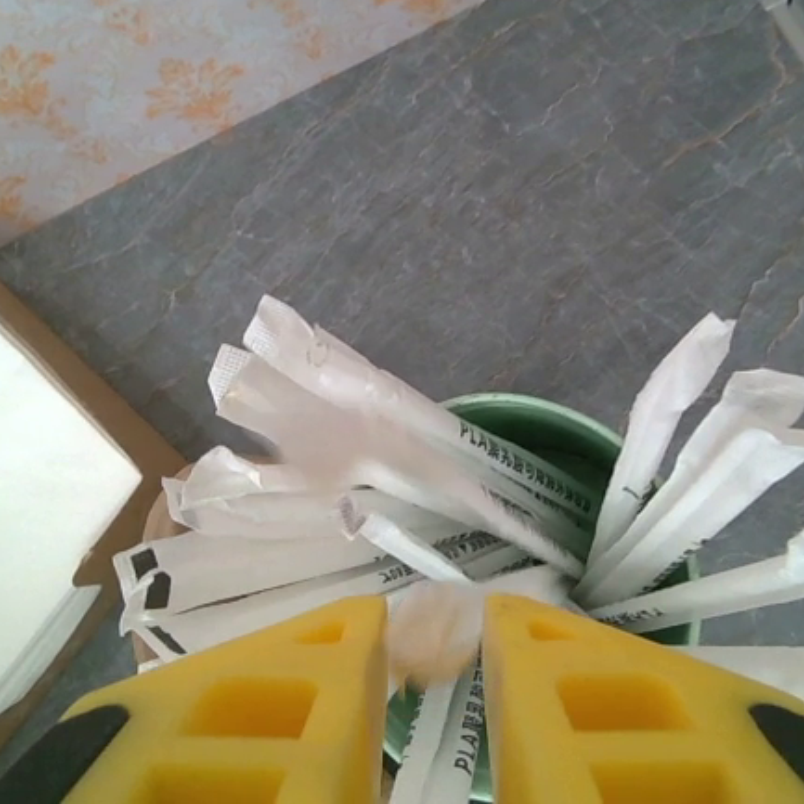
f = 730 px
Operator: Left/right offset of the straws @ column 389, row 452 with respect to the end effector?
Robot: Left by 1.0 centimeters
Operator: How far does the hand need to go straight ahead to be even with the straws @ column 389, row 452?
Robot: 6.9 centimeters
